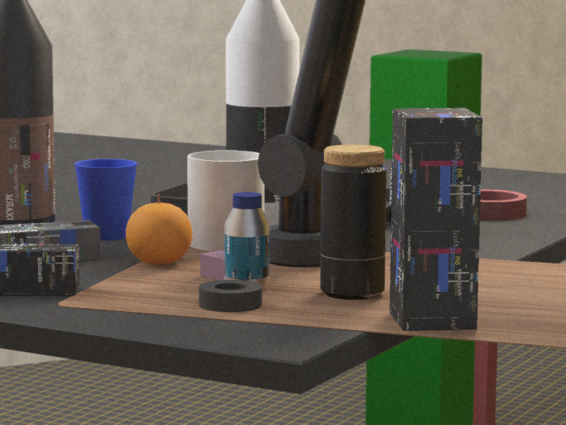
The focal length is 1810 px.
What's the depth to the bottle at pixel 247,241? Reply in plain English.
1.8 meters.

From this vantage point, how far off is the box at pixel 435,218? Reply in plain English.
Roughly 1.7 meters.

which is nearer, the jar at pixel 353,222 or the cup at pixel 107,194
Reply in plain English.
The jar is nearer the lens.

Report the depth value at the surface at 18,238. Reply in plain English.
Approximately 2.0 meters.

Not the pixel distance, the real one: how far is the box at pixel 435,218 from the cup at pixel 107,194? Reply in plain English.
About 0.6 meters, straight-line.

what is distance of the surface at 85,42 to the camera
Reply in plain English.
4.9 meters, roughly.

